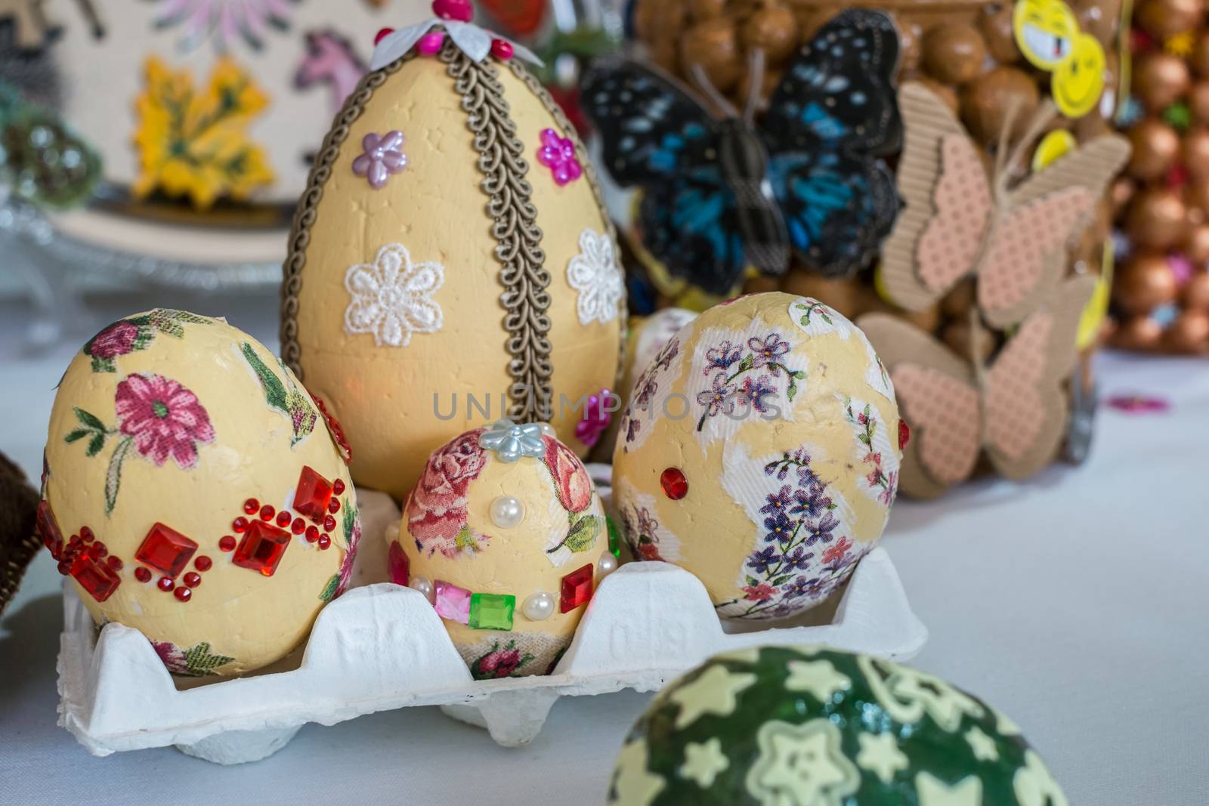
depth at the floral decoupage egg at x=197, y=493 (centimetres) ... 28.9
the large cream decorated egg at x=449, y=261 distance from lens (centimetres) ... 32.7
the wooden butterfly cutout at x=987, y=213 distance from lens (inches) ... 16.3
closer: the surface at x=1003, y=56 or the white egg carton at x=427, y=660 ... white egg carton at x=427, y=660
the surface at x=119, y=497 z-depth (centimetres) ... 28.8
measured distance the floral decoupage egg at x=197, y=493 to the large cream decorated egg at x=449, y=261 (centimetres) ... 7.0
